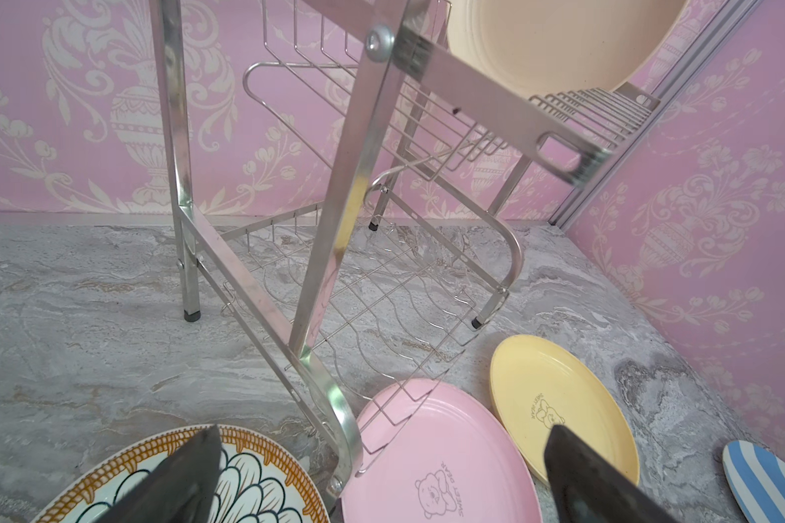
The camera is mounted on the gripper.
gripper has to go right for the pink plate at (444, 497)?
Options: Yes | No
Yes
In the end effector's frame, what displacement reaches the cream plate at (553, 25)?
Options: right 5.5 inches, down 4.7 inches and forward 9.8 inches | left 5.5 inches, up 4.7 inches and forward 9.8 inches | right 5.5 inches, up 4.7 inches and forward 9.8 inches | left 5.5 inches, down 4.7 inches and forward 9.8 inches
right 5.5 inches, up 4.7 inches and forward 9.8 inches
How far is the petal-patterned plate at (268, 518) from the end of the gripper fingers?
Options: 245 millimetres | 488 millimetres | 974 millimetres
245 millimetres
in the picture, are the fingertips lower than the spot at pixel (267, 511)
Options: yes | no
no
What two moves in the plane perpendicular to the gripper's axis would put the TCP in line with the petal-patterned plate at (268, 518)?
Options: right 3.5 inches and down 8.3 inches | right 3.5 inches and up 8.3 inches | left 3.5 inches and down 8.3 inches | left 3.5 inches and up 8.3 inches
left 3.5 inches and down 8.3 inches
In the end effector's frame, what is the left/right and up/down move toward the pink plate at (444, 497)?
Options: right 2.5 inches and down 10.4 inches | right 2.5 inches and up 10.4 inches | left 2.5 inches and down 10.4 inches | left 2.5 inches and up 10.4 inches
right 2.5 inches and down 10.4 inches
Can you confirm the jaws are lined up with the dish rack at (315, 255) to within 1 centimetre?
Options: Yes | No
No
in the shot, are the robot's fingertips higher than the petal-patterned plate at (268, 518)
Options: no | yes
yes
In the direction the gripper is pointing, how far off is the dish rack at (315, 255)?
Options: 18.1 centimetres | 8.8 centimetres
8.8 centimetres
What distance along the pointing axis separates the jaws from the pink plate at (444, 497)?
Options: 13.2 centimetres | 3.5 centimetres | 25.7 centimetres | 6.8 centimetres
13.2 centimetres
